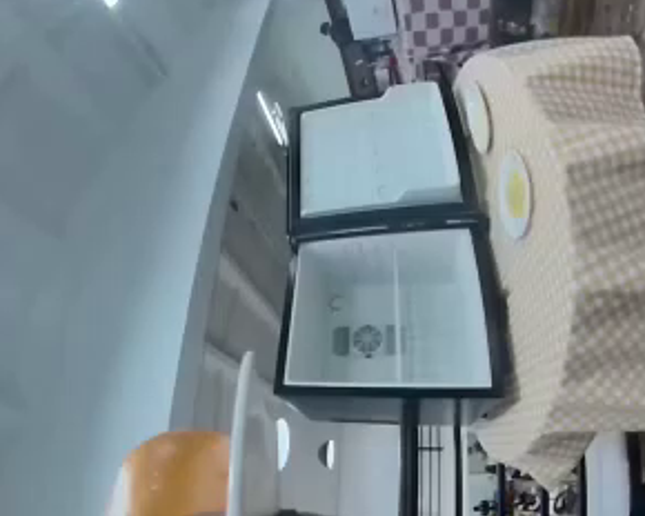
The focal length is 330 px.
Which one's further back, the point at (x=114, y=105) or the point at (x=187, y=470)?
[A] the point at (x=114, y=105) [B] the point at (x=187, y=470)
[A] the point at (x=114, y=105)
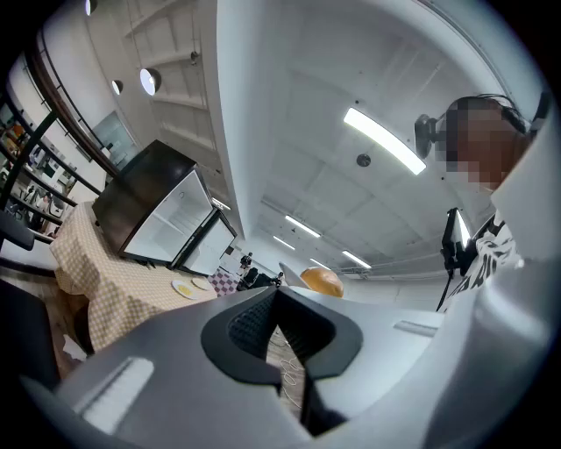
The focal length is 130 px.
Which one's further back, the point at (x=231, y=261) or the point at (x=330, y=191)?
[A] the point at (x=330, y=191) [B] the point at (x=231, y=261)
[A] the point at (x=330, y=191)
